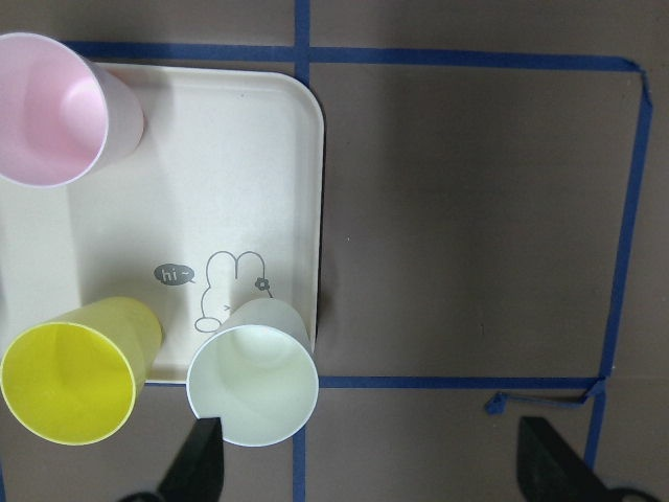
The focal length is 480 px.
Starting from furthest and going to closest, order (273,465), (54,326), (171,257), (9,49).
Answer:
(273,465), (171,257), (54,326), (9,49)

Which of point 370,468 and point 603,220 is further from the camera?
point 370,468

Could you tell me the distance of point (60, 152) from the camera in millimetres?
302

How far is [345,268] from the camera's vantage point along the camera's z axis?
1.165ft

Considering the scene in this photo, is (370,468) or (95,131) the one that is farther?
(370,468)

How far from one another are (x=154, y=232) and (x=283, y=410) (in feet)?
0.501

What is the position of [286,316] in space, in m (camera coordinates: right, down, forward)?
(-0.033, 0.041, 0.316)

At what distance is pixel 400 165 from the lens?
1.113ft

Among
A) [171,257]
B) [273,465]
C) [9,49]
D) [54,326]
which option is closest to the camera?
[9,49]

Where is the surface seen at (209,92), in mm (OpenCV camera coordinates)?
(-85, -106, 322)

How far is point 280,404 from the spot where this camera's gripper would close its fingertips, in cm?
16.5

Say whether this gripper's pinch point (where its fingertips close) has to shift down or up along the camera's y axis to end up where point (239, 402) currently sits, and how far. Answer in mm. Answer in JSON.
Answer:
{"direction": "down", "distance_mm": 40}

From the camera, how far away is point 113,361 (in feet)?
1.111

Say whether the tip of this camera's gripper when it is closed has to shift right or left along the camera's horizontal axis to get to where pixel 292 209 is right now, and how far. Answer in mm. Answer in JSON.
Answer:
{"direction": "left", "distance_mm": 44}

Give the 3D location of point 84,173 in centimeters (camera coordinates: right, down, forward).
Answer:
(-13.0, -4.1, 24.9)

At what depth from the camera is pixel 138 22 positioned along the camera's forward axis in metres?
0.312

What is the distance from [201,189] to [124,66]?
0.089 m

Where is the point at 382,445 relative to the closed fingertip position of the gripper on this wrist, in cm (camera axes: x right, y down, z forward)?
(2.4, 9.6, 22.8)

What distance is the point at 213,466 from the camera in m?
0.134

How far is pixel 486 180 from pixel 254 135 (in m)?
0.165

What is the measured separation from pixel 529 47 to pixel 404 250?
0.160 metres

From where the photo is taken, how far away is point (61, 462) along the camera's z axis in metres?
0.382

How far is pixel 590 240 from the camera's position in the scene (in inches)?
14.04

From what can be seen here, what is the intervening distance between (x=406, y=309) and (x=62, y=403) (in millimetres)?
238

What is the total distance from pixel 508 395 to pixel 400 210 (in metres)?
0.172

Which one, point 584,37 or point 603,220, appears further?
point 603,220

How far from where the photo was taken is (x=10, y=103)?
0.272 m
